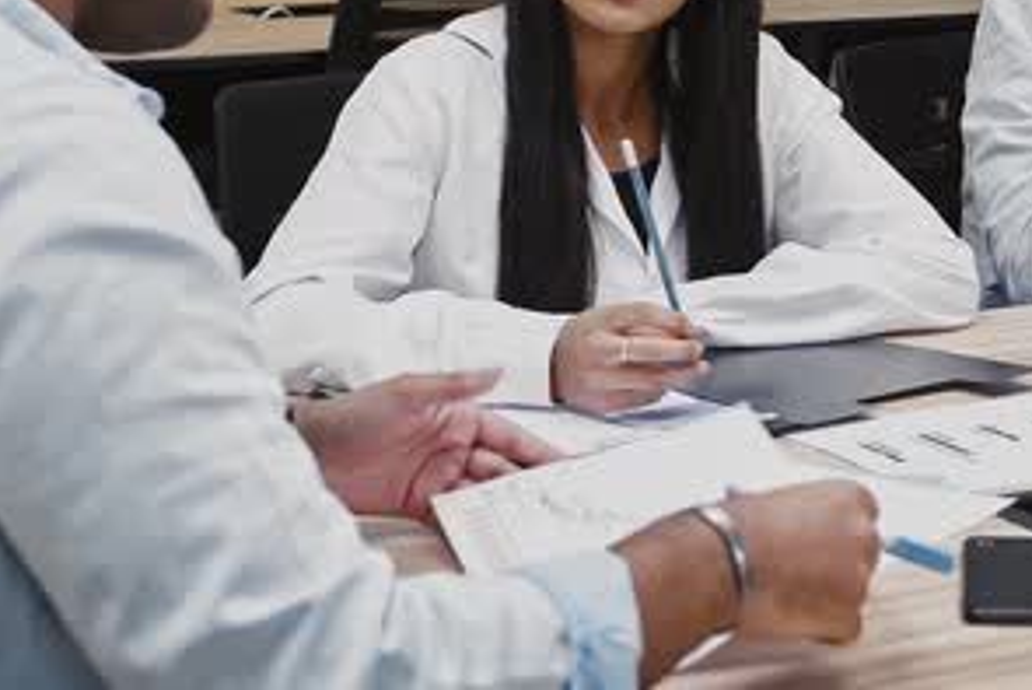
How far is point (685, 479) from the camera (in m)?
1.48
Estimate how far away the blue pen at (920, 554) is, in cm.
138.5
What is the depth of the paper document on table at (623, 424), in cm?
172.5
